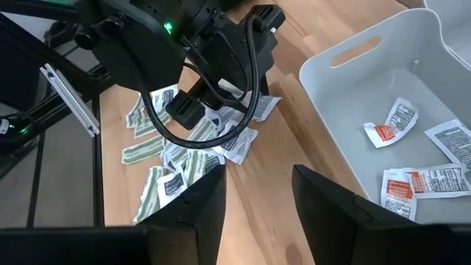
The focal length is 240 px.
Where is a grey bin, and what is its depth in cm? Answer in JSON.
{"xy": [409, 69], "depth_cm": 27.8}
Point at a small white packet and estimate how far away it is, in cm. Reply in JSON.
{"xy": [450, 135], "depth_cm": 23.8}
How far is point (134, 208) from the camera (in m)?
0.352
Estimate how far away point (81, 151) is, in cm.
181.7
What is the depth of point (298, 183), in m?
0.096
